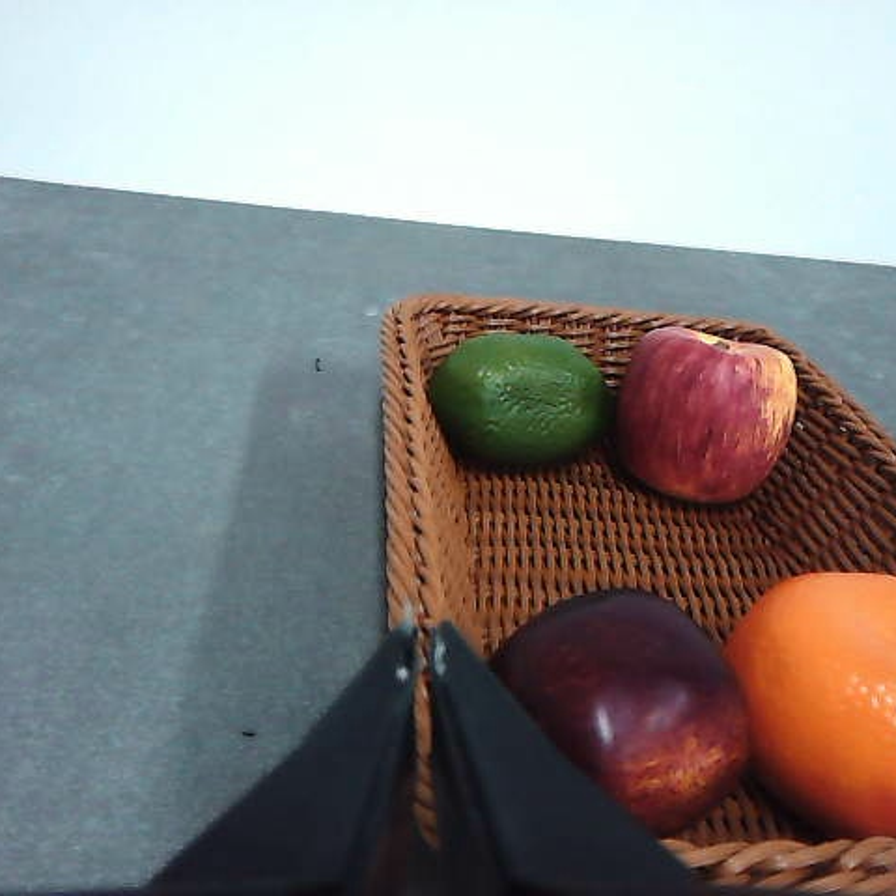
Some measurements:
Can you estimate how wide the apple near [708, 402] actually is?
6.8cm
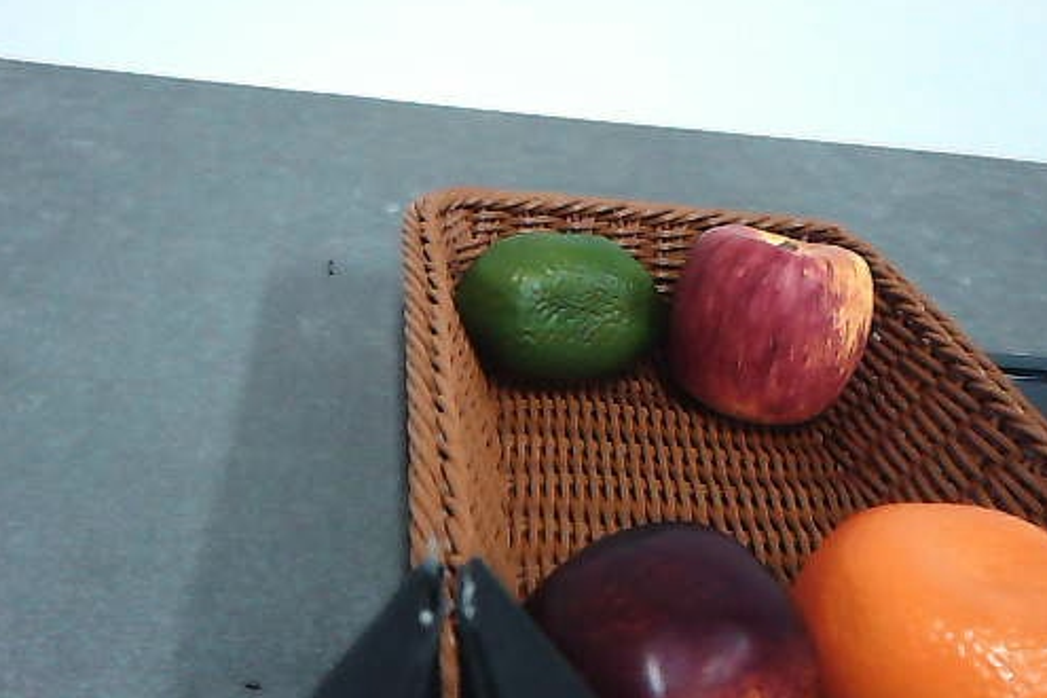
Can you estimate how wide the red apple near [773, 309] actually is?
6.8cm
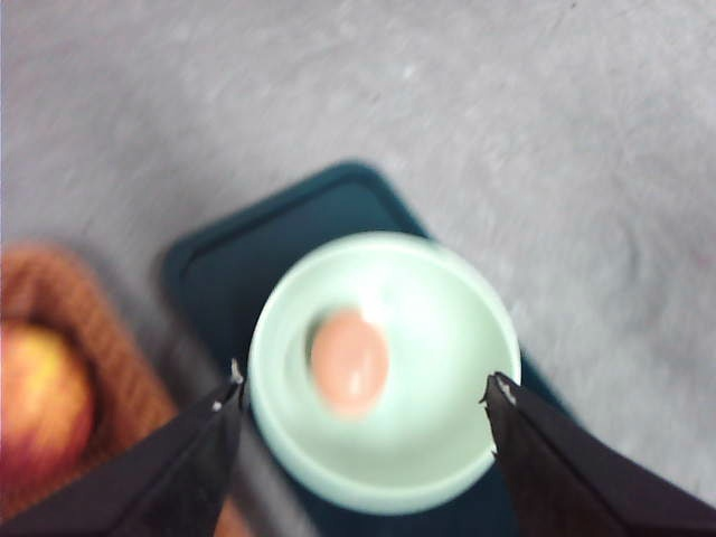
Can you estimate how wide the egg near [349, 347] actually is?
5.4cm
